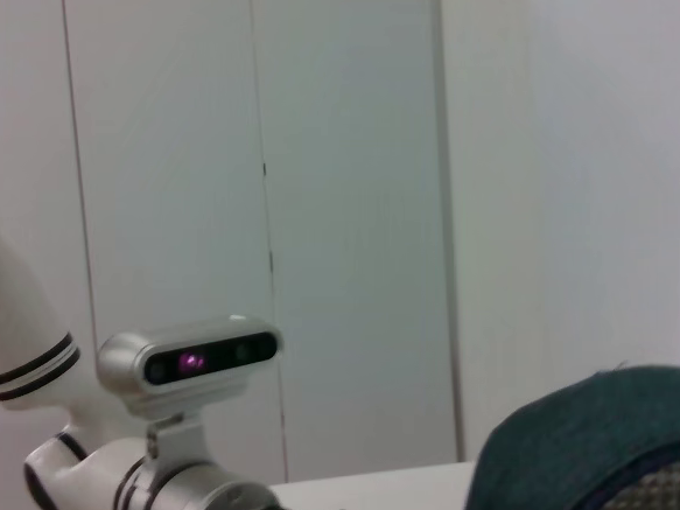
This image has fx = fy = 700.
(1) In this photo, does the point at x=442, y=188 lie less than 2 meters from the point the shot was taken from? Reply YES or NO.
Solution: YES
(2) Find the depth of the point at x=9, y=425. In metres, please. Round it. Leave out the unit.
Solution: 1.5
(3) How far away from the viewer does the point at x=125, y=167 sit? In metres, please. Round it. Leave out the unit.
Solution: 1.3
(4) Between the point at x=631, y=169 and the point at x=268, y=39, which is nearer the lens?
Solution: point at x=631, y=169
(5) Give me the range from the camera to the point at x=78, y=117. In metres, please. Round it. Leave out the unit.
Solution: 1.2
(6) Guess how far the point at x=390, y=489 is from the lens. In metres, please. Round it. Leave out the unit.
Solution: 0.7
